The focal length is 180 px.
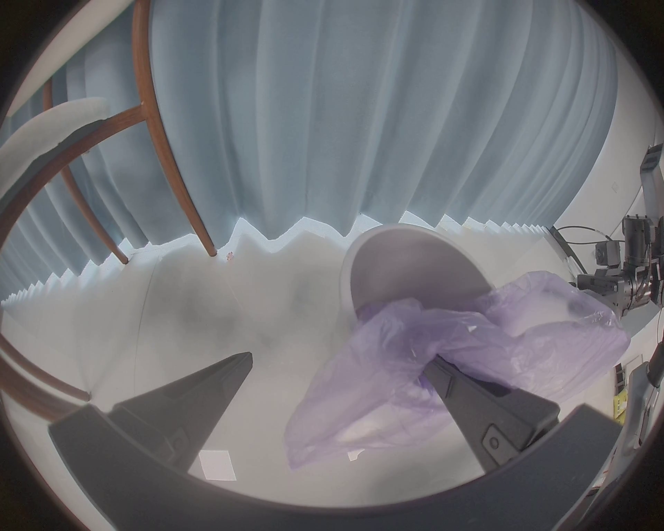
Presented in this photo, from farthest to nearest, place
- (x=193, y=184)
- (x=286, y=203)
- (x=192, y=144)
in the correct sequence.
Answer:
(x=286, y=203) > (x=193, y=184) > (x=192, y=144)

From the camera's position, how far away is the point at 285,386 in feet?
0.979

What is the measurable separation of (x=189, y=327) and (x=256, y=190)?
35.1 cm

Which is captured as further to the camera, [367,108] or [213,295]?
[213,295]

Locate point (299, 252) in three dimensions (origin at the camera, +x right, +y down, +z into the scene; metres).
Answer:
(-0.093, -0.039, 0.502)

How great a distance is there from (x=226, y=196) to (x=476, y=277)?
568 mm

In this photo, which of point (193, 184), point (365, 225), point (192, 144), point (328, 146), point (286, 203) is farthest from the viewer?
point (365, 225)

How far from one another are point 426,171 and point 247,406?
777 mm

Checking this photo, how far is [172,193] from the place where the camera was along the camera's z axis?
34.3 centimetres

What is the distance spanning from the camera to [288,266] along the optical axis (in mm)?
468

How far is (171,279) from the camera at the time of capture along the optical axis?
0.384 meters

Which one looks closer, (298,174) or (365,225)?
(298,174)

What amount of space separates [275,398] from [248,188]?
46.8 cm

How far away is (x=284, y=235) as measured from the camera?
530 millimetres

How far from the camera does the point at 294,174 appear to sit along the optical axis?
1.336 feet

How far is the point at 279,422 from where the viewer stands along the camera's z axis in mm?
253

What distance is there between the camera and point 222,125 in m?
0.303

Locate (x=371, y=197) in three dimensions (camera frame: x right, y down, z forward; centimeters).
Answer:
(11.9, -20.8, 52.2)

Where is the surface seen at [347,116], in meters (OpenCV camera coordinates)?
(0.030, -0.302, 0.298)

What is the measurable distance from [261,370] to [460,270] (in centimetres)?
39.3

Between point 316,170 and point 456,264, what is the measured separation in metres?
0.377

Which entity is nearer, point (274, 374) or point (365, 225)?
point (274, 374)

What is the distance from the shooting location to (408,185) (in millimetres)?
443
